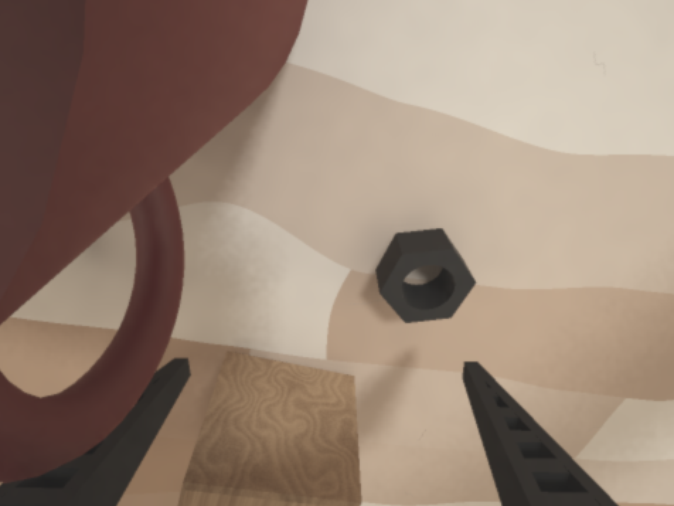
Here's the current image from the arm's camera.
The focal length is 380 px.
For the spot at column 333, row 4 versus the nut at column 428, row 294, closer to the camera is the spot at column 333, row 4.
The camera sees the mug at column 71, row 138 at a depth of 1.6 cm.
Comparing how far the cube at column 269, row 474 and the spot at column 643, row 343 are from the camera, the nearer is the cube at column 269, row 474.
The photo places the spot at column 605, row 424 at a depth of 17.1 cm.
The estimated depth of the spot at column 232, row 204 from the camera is 11.5 cm.
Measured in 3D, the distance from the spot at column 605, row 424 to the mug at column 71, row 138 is 22.2 cm.
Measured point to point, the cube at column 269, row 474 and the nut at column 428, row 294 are 7.0 cm apart.
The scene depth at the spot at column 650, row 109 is 10.1 cm.
